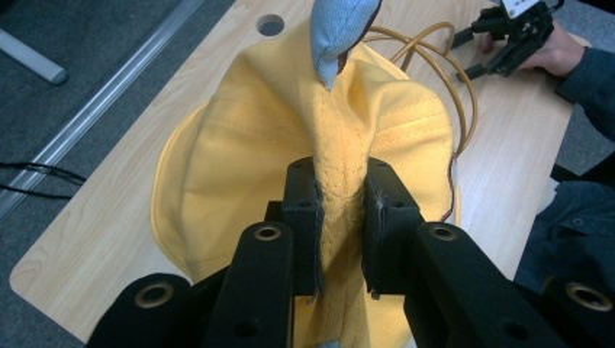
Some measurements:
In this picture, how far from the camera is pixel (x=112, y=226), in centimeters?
45.0 cm
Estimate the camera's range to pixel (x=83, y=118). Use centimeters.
119.2 cm
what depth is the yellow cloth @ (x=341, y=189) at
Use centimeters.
9.2 cm
